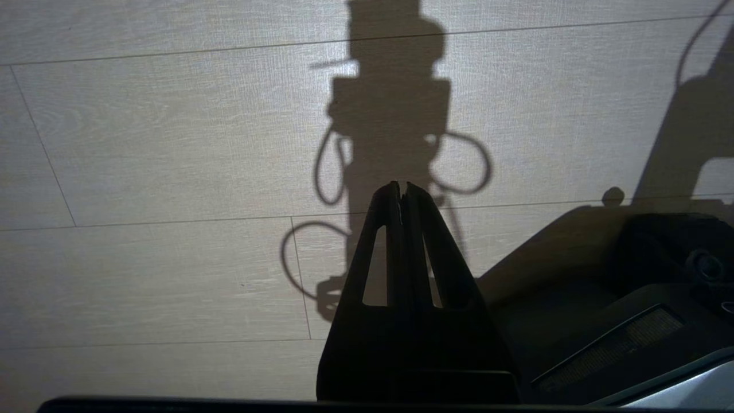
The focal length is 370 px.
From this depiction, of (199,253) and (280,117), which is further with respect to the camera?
(199,253)

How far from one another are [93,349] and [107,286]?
0.416 feet

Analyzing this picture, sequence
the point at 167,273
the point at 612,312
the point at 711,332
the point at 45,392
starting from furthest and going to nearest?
1. the point at 45,392
2. the point at 167,273
3. the point at 612,312
4. the point at 711,332

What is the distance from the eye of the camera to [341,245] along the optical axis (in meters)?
0.48

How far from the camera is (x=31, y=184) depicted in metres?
0.46

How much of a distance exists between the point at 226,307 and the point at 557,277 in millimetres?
451

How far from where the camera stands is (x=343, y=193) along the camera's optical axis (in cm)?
45.1

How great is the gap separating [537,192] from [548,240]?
0.07 metres

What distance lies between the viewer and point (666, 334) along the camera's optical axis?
26.4 centimetres

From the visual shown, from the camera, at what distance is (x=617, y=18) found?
14.69 inches

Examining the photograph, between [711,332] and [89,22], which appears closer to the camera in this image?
[711,332]

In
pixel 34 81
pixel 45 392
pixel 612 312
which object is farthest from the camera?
pixel 45 392

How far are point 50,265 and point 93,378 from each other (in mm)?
205

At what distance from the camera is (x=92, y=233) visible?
0.48 metres

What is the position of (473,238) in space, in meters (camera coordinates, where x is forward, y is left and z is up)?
(0.470, -0.134, -0.033)

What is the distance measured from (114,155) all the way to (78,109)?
6.0 centimetres

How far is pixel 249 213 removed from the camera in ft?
1.52

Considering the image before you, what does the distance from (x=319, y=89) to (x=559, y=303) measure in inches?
14.77

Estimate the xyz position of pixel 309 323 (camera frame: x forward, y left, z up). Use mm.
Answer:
(529, 82, -159)

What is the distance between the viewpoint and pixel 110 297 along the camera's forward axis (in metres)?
0.52

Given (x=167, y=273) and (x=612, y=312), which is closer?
(x=612, y=312)

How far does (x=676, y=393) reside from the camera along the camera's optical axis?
0.797ft

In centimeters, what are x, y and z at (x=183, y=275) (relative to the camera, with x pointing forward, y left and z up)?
(50.3, 24.8, -8.6)
